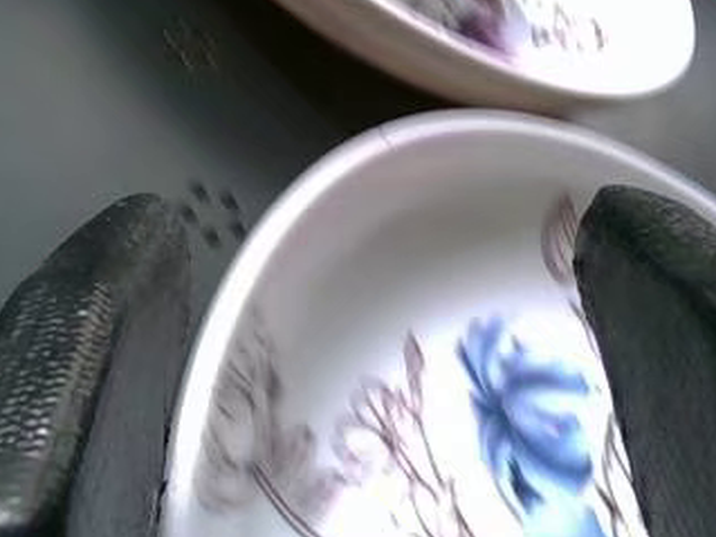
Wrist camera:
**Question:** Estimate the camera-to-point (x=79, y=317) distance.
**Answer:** 7.0 cm

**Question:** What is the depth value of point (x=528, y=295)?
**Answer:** 19.8 cm

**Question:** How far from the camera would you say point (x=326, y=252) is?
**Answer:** 16.9 cm

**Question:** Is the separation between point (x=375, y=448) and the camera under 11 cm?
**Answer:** Nope

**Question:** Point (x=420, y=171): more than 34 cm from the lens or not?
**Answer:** Nope

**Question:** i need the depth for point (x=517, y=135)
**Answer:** 19.1 cm

